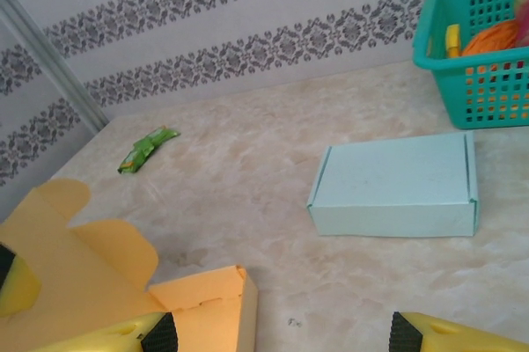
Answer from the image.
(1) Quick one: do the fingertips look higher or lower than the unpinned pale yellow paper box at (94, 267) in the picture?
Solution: lower
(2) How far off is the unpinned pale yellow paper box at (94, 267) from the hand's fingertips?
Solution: 25.9cm
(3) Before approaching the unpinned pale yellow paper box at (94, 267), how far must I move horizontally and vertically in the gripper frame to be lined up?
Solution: left 16.1cm, then down 10.9cm
